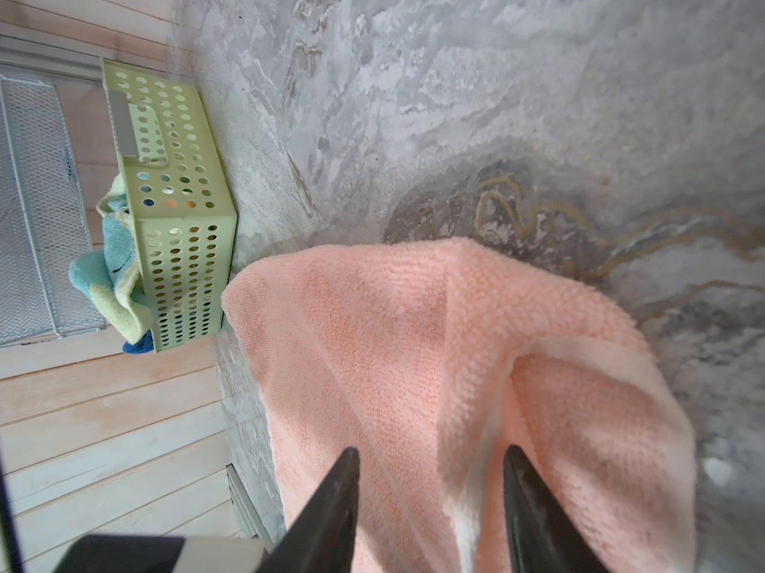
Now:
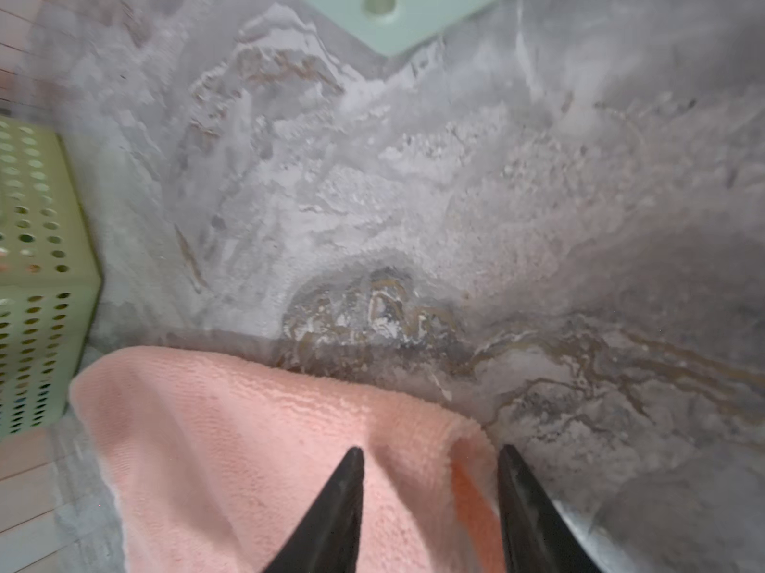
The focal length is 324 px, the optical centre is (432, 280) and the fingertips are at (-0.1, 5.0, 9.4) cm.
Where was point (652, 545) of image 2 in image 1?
out of view
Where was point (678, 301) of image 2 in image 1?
out of view
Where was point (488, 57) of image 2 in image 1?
out of view
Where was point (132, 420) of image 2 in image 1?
[265, 325]
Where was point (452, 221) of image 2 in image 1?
[591, 84]
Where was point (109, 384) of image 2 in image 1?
[247, 293]
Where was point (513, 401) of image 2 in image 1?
[664, 312]
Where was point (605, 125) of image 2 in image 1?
out of view
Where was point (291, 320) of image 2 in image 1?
[392, 235]
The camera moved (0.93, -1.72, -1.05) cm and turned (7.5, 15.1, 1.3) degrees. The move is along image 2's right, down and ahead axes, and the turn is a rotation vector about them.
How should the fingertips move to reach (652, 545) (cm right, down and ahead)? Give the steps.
In image 1: out of view, so can't triangulate
Estimated depth: about 8.1 cm
Right of the camera: about 5.5 cm
Down from the camera: about 6.2 cm
From the fingertips = (right, down, depth) - fingertips = (5.5, 6.2, 8.1) - (-0.1, 5.0, 9.4) = (5.6, 1.2, -1.3) cm
Between the fingers? no
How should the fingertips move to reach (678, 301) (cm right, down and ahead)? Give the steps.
In image 1: out of view, so can't triangulate
Estimated depth: about 7.5 cm
Right of the camera = (x - centre x) * depth / focal length = (678 - 432) * 7.5 / 324 = 5.7 cm
Down from the camera = (y - centre y) * depth / focal length = (301 - 280) * 7.5 / 324 = 0.5 cm
From the fingertips = (right, down, depth) - fingertips = (5.7, 0.5, 7.5) - (-0.1, 5.0, 9.4) = (5.8, -4.5, -1.9) cm
Between the fingers? no
